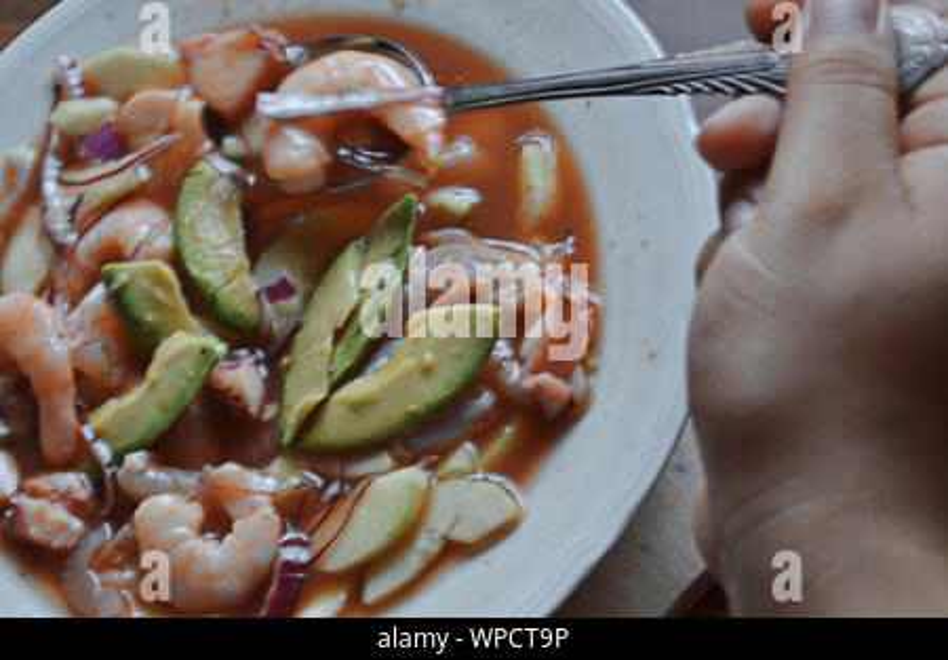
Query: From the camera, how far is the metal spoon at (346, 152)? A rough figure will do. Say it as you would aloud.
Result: thirty-six centimetres
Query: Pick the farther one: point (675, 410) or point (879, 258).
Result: point (675, 410)
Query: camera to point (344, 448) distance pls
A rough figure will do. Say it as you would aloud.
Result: thirty-three centimetres
